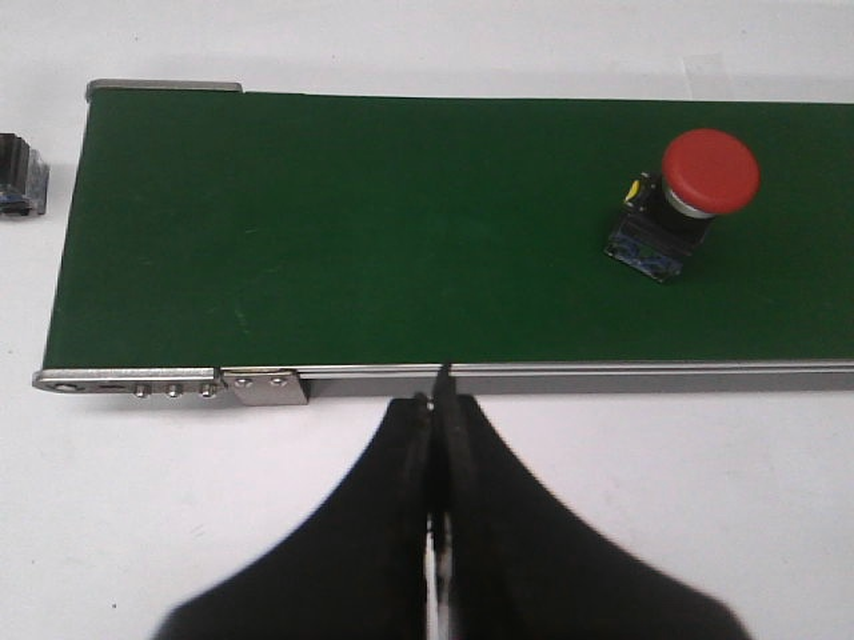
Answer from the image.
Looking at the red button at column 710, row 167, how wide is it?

3.8 centimeters

